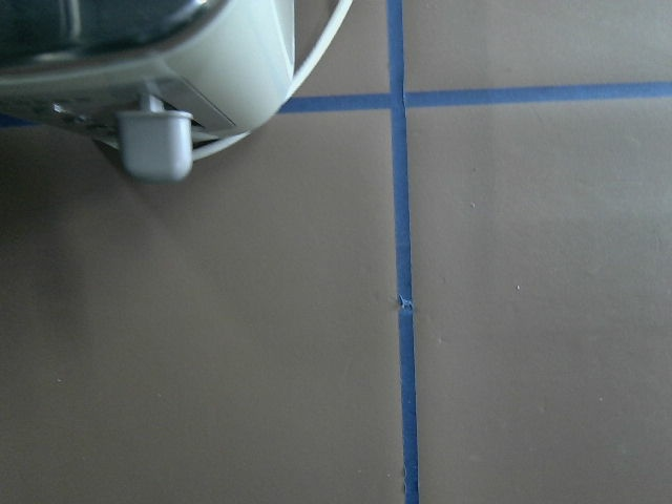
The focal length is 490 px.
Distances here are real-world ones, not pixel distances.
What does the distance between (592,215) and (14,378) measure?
40.3cm

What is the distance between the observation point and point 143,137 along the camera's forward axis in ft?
0.597

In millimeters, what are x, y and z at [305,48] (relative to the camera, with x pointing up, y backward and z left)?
(132, -312, 20)

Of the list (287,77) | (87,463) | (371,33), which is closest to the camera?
(287,77)

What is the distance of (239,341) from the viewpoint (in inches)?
12.94

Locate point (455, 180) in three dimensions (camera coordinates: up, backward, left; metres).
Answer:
(0.049, -0.322, -0.078)

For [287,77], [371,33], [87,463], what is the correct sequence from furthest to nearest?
[87,463]
[371,33]
[287,77]

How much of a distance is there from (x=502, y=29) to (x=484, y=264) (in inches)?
5.98

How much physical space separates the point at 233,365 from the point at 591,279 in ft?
0.816

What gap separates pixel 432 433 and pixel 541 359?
0.295 feet

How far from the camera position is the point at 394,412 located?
0.335 metres

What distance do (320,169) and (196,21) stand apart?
182mm

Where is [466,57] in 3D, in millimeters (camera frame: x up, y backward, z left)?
(128, -315, -84)

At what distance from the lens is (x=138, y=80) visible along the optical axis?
0.530 feet

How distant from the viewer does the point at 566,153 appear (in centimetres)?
32.2

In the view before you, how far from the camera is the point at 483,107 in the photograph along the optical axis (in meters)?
0.318

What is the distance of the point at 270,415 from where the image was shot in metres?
0.333

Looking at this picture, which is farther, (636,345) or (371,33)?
(636,345)

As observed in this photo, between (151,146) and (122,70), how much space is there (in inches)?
1.44

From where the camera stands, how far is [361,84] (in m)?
0.316

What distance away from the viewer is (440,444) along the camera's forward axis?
337 millimetres

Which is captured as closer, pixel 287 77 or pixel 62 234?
pixel 287 77

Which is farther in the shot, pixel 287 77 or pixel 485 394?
pixel 485 394
